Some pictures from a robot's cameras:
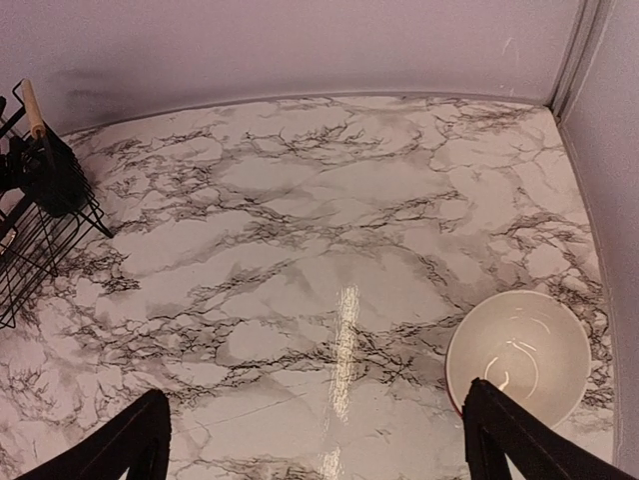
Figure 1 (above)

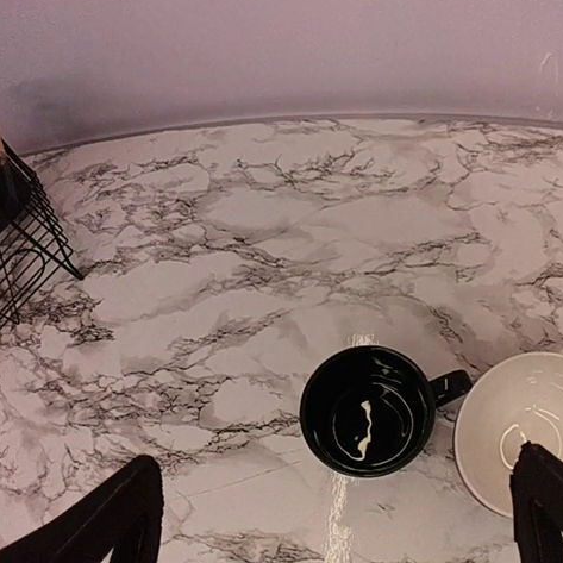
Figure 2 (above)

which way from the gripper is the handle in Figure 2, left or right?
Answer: Right.
